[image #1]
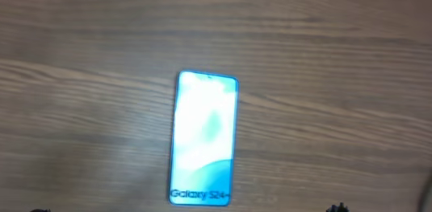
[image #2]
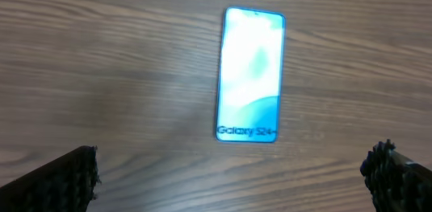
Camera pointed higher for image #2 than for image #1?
no
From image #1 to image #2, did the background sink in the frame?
no
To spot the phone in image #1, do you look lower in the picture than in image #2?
yes
